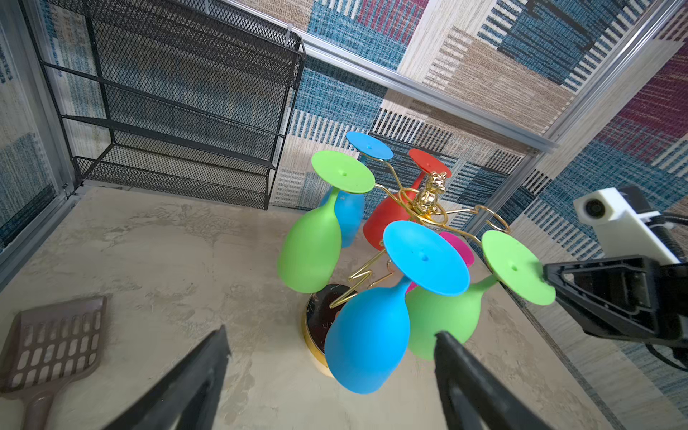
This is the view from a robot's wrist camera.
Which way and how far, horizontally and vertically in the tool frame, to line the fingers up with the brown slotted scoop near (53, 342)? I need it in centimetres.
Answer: Left 35.3 cm / down 19.7 cm.
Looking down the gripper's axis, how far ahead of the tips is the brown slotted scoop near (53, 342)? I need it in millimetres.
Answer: Approximately 147 mm.
